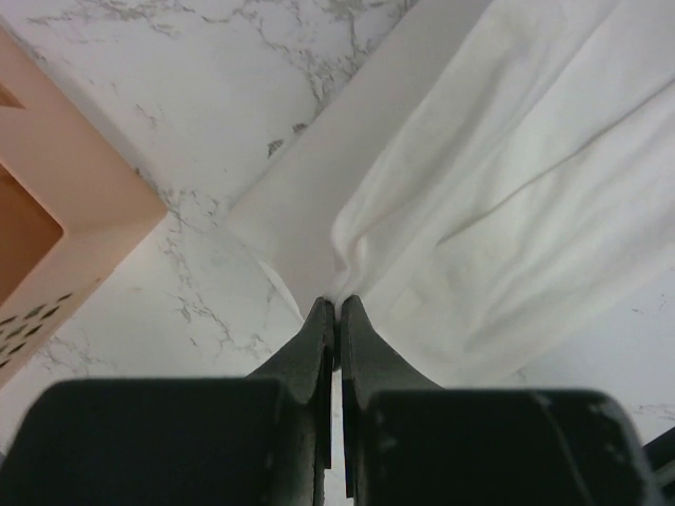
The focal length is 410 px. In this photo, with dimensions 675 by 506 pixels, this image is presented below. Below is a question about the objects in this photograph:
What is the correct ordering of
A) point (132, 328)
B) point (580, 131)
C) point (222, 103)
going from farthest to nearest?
point (132, 328), point (222, 103), point (580, 131)

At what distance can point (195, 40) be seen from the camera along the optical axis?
250 millimetres

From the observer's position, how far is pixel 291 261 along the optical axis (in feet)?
0.874

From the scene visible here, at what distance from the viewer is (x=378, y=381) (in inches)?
2.97

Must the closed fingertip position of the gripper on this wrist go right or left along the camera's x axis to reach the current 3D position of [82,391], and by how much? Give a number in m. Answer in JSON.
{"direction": "left", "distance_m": 0.020}

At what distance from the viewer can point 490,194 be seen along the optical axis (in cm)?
24.5

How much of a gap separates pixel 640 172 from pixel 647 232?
3.6 centimetres

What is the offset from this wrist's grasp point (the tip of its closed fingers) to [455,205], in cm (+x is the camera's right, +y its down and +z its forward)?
(6.6, -4.7, 8.8)

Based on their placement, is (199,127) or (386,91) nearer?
(386,91)

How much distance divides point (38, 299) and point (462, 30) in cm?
28.2

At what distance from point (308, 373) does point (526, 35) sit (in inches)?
8.79

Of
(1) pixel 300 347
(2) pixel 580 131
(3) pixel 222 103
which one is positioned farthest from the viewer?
(3) pixel 222 103

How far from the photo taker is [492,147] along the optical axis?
0.231 m

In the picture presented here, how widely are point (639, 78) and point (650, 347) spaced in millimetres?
161

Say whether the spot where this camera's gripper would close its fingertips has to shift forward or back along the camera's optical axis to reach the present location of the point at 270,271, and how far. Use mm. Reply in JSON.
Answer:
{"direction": "forward", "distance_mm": 125}

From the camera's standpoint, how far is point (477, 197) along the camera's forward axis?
244 millimetres

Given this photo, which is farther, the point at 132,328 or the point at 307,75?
the point at 132,328

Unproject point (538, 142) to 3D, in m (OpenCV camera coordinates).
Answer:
(0.113, -0.065, 0.237)

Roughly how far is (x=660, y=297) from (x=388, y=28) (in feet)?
0.752

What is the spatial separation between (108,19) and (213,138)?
0.097 meters

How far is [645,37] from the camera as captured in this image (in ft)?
0.718

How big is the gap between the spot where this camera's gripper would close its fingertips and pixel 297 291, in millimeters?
127

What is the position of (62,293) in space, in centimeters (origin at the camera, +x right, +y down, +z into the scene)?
(-17.6, 2.4, 25.7)

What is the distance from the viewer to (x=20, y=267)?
0.752 ft

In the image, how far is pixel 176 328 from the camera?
29.5 cm

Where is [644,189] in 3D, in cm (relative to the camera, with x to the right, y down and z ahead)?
(17.4, -3.8, 23.7)
